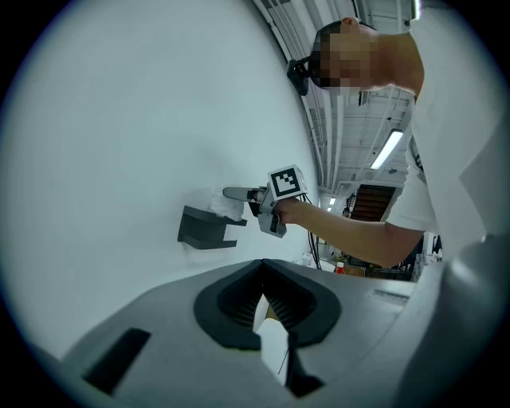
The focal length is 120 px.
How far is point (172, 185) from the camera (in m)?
0.251
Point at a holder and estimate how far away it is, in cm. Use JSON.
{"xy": [204, 227], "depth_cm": 33.4}
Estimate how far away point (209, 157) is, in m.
0.333
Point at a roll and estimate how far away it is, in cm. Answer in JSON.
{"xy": [224, 207], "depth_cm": 29.3}
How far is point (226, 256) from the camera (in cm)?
43.6
